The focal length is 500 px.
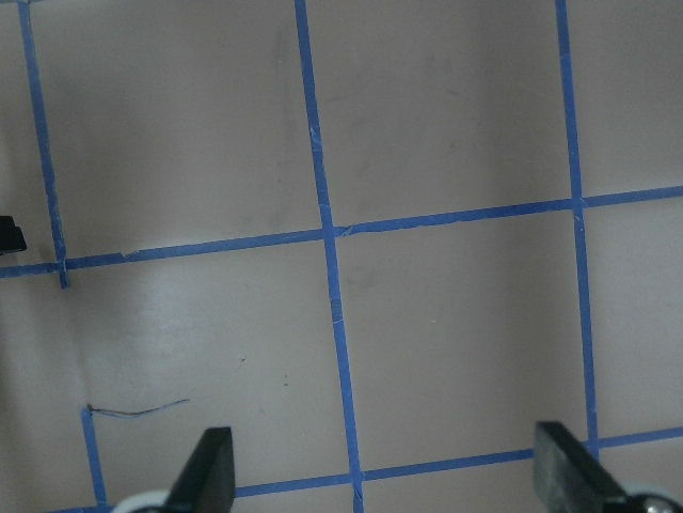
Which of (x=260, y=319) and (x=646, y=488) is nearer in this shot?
(x=260, y=319)

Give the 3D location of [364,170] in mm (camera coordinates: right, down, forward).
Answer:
(19, -80, 460)

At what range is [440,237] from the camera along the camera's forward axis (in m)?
0.469

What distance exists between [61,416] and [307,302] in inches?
10.11

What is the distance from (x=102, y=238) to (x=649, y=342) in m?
0.532

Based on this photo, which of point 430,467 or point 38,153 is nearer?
point 38,153

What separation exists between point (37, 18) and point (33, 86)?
0.059m

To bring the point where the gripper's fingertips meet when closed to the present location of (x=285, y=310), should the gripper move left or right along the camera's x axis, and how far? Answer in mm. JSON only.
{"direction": "left", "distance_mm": 67}

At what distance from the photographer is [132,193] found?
45.3 cm

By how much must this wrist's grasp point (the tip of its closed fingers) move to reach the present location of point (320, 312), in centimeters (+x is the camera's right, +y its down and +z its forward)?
(-3.4, -0.5, 31.0)

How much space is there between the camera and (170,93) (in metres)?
0.446

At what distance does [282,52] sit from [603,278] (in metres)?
0.370

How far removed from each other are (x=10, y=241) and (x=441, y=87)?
385mm

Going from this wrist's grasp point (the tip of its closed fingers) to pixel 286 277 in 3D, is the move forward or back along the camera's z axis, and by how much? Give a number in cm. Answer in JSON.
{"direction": "forward", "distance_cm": 30.6}

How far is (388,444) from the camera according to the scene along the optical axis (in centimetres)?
48.5

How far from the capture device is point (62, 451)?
471 millimetres

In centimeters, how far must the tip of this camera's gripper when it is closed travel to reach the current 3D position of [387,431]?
34.4

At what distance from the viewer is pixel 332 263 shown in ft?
1.531

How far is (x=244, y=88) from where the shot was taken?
44.9 centimetres

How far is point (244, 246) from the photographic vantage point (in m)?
0.462

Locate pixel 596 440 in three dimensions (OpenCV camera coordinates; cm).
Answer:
(25.2, 18.4, 49.4)

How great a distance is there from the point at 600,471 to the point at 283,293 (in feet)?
1.217

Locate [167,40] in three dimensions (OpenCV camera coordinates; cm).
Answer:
(-15.8, -19.3, 44.2)

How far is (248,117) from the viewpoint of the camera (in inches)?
17.76

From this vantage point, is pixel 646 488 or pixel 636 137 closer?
pixel 636 137
